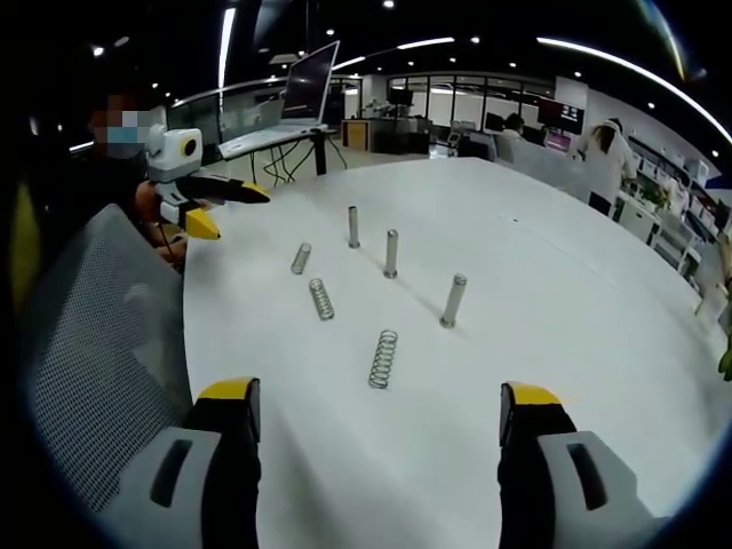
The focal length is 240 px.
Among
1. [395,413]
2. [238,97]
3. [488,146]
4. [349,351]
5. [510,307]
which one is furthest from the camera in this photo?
[238,97]

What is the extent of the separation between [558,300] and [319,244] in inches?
13.74

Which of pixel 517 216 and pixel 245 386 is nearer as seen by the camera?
pixel 245 386

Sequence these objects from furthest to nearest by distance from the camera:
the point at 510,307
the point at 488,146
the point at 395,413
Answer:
1. the point at 488,146
2. the point at 510,307
3. the point at 395,413

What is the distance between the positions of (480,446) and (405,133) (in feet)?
17.58

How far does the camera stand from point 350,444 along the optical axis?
145mm

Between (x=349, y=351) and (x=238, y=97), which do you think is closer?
(x=349, y=351)

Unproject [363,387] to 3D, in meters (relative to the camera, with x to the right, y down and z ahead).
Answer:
(-0.010, 0.086, 0.182)

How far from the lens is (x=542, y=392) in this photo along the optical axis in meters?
0.08

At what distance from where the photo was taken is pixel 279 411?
0.16 meters

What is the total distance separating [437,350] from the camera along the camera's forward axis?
0.687ft

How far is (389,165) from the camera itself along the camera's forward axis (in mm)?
739

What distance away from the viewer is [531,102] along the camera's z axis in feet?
11.50

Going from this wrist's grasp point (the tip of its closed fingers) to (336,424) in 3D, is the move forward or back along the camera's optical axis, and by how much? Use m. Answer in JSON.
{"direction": "forward", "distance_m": 0.031}

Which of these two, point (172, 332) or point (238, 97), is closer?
point (172, 332)

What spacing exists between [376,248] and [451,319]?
0.515 feet

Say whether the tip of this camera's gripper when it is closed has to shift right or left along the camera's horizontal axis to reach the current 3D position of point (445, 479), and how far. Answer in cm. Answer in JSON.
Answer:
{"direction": "right", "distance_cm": 4.5}

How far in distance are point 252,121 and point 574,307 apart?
6589mm

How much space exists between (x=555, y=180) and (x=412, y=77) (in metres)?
5.96

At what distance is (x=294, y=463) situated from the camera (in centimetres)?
12.9

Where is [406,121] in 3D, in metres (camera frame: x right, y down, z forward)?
(0.674, -3.403, 4.399)

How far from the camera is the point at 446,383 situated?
0.18 metres

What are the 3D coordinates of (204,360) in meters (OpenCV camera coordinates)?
(-0.170, 0.081, 0.188)

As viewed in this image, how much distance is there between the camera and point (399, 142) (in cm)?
433.0

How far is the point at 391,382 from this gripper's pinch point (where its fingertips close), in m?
0.07

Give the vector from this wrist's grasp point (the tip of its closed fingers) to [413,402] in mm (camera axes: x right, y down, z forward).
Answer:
(26, 34, 46)

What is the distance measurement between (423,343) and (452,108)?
6.29 m
